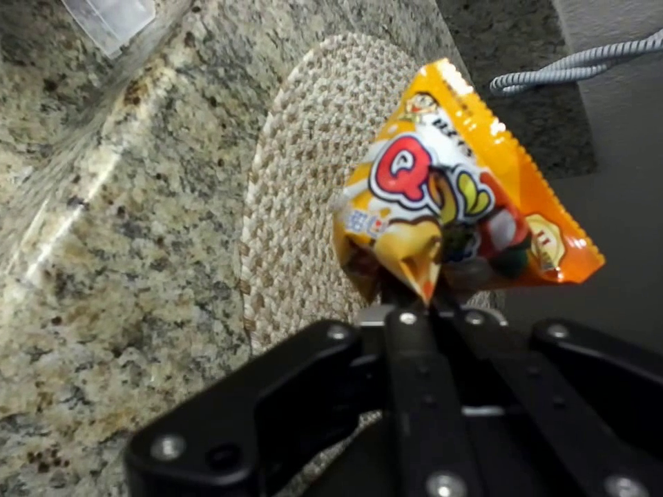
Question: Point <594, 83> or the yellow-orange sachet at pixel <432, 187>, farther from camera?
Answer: point <594, 83>

